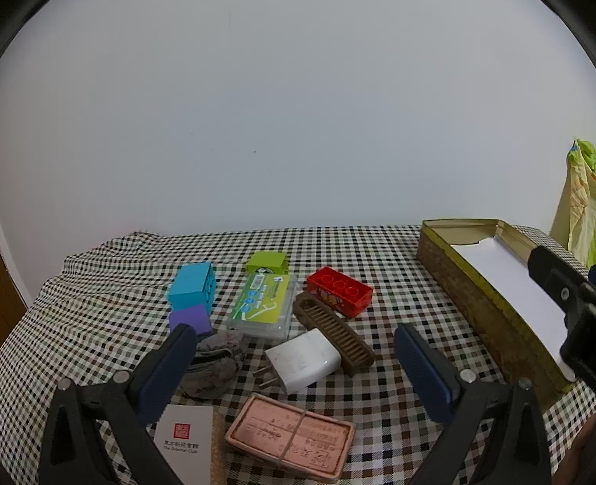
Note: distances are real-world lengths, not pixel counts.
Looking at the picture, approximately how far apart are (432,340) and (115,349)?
1.105 ft

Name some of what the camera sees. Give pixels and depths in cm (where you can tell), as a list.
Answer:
- pink embossed block [291, 437]: 10.3 cm
- green brick [266, 262]: 28.3 cm
- brown comb [332, 334]: 19.1 cm
- blue brick [191, 287]: 23.7 cm
- purple cube [189, 318]
- floss-pick box [263, 307]: 21.9 cm

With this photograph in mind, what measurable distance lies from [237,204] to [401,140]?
318 millimetres

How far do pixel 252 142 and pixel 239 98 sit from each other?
0.279 feet

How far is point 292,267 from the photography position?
0.325 meters

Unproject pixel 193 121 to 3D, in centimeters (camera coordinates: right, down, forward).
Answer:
(-18.8, -22.3, 36.7)

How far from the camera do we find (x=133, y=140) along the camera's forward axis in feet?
1.235

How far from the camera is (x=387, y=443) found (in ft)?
0.370

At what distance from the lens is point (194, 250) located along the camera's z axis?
0.390 meters

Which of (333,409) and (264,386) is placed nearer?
(333,409)

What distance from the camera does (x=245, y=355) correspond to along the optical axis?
19.0 centimetres

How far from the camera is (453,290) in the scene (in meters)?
0.233

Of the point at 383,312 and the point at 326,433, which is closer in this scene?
the point at 326,433

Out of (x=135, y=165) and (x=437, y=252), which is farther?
(x=135, y=165)

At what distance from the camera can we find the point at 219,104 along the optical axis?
1.161 ft

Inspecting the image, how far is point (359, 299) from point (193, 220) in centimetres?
36.2

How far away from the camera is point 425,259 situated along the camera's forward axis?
301 mm

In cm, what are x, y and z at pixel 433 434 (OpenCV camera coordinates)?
(10.0, 13.6, 10.9)
